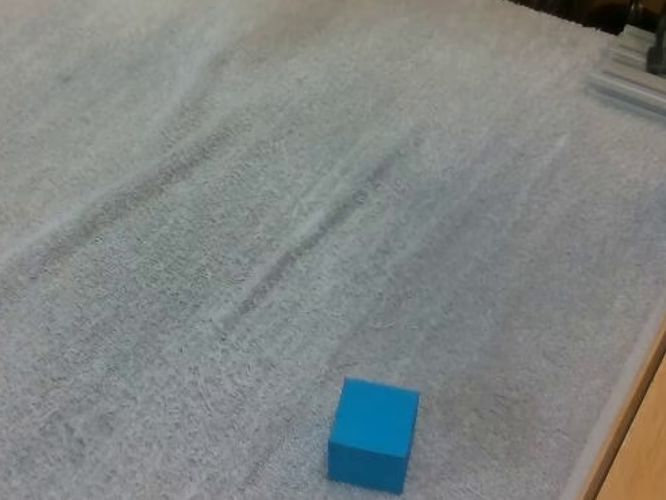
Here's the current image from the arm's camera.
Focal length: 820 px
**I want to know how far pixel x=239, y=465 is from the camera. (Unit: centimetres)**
Estimated at 32.5 centimeters.

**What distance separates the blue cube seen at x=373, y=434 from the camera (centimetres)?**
Close to 30.9 centimeters.

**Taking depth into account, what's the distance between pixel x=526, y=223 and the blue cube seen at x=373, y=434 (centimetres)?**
The distance is about 16.1 centimeters.

